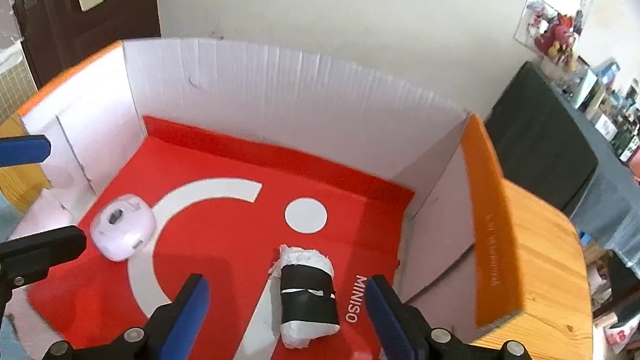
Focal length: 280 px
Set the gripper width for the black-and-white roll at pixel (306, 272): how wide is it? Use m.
~0.03 m.
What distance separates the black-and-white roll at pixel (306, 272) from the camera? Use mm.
~168 mm.
